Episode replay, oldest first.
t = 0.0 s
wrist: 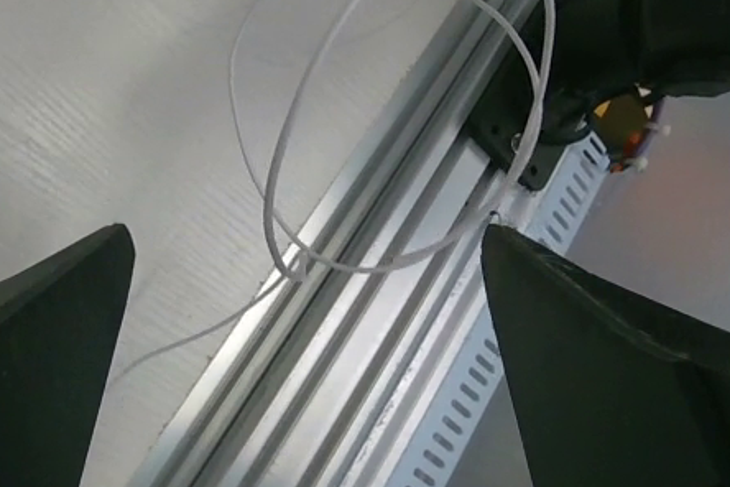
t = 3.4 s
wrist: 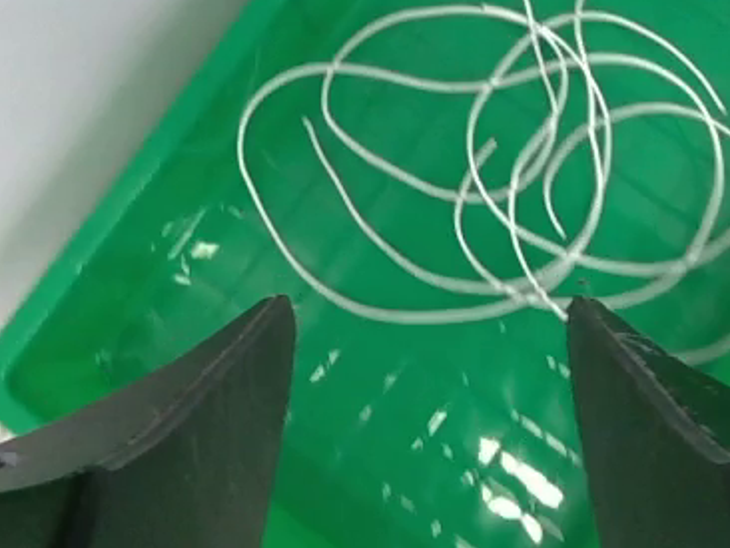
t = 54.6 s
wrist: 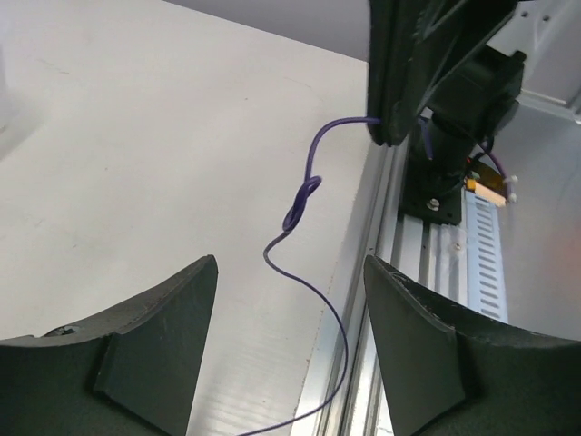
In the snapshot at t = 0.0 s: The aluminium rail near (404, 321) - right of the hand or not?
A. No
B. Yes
B
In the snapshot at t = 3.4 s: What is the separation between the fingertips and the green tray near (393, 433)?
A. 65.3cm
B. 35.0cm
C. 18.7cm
C
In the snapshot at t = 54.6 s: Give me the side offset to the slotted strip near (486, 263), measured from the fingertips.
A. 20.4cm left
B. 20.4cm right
B
